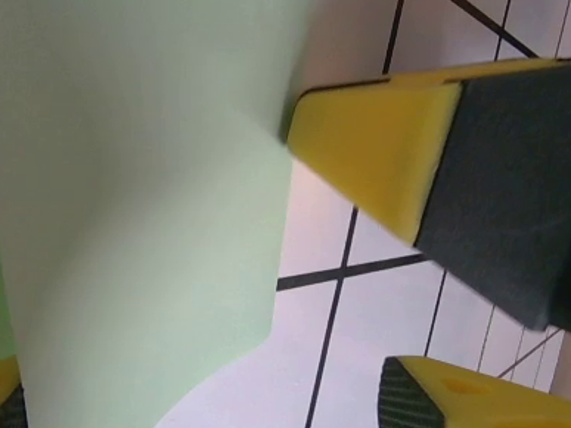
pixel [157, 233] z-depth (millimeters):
122
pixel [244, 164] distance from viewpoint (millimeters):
140
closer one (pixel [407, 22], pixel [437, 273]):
pixel [407, 22]
